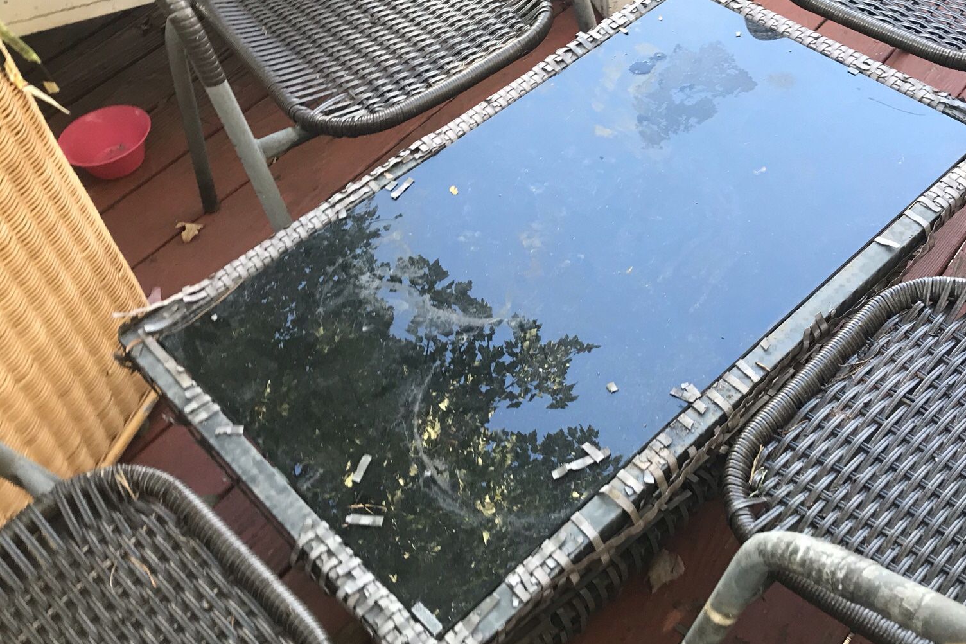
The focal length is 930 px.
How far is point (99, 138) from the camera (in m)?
1.896
